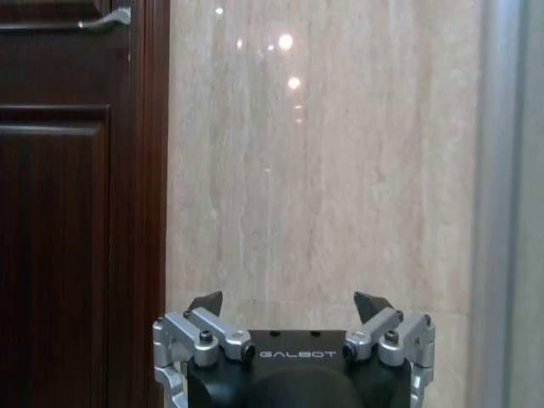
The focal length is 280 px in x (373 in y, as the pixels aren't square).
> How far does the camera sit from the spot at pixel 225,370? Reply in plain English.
Around 12.3 centimetres.
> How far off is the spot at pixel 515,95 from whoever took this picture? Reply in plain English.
Estimated at 37.6 centimetres.
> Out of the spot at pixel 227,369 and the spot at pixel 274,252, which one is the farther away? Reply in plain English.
Farther: the spot at pixel 274,252
